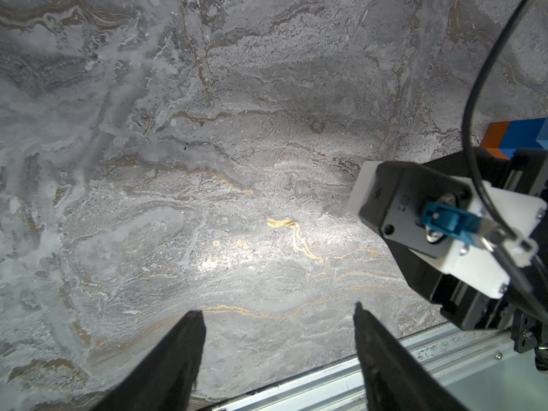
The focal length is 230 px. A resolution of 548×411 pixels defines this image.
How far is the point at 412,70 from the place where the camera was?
22.0 cm

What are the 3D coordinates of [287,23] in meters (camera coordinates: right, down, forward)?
(0.011, -0.143, 0.186)

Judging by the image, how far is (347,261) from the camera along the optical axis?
24.7 centimetres

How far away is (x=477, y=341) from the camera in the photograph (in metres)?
0.33

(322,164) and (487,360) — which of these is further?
(487,360)

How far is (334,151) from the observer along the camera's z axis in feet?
0.72

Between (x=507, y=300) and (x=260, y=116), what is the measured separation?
0.20 meters

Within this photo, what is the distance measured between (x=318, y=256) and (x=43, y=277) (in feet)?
0.75

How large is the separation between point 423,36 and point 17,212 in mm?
373

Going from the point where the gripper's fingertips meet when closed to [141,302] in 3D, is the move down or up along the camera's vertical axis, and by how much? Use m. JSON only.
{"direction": "down", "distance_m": 0.032}

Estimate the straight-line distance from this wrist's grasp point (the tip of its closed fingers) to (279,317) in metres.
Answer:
0.16

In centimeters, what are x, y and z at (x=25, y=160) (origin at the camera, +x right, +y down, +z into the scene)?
(-17.6, -3.0, 16.6)

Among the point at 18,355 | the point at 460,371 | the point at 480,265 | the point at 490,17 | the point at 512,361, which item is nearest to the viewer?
the point at 480,265

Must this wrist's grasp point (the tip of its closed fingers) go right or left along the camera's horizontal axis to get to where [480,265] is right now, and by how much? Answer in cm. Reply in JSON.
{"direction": "right", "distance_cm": 10.3}

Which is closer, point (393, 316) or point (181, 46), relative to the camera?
point (181, 46)

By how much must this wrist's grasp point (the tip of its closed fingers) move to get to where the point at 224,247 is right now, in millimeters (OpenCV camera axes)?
(-47, -11, 115)

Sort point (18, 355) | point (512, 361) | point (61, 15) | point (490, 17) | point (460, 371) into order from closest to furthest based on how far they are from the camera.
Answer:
point (61, 15) < point (18, 355) < point (490, 17) < point (460, 371) < point (512, 361)

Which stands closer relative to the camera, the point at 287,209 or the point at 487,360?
the point at 287,209

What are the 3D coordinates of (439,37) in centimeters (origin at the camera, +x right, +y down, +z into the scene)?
(16.8, -15.9, 22.0)

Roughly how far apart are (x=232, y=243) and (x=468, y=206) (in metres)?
0.17

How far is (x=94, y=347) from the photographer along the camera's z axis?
204 millimetres

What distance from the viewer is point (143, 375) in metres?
0.07

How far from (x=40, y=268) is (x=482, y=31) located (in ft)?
1.50

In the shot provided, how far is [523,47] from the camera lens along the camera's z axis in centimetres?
24.6

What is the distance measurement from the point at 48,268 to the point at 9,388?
0.10 metres

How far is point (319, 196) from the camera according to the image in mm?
224

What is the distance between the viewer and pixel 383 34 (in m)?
0.21
